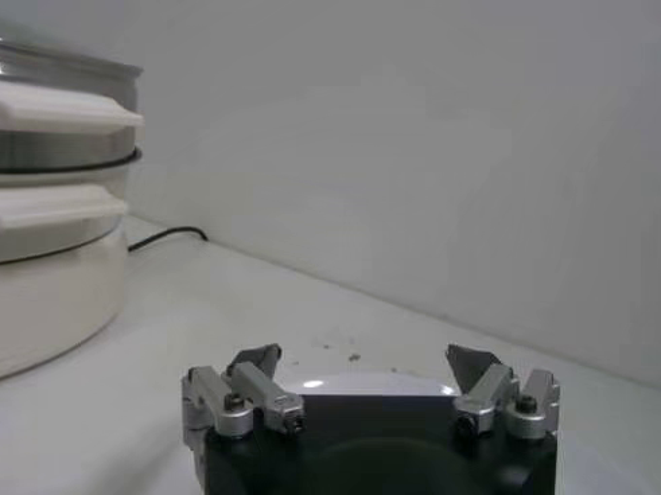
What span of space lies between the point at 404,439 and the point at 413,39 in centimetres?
44.9

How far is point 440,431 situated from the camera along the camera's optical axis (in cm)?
14.5

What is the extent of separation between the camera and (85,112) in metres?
0.262

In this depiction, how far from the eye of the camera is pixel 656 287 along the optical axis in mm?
430

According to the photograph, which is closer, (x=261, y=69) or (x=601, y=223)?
(x=601, y=223)

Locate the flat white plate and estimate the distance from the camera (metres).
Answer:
[361,384], 0.334 metres

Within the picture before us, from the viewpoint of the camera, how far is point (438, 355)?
0.448m

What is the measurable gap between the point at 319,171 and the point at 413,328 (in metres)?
0.225

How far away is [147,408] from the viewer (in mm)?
312

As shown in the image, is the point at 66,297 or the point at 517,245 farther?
the point at 517,245

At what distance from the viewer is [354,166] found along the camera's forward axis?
536mm

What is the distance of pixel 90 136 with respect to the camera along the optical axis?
0.977 feet

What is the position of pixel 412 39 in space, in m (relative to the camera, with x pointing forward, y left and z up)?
(0.478, -0.090, 0.227)

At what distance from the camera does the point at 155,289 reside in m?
0.483

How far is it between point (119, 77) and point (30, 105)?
0.098m

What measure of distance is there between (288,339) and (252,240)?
227 millimetres

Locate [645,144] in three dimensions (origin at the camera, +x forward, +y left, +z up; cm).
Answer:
(40.8, -30.0, 9.8)
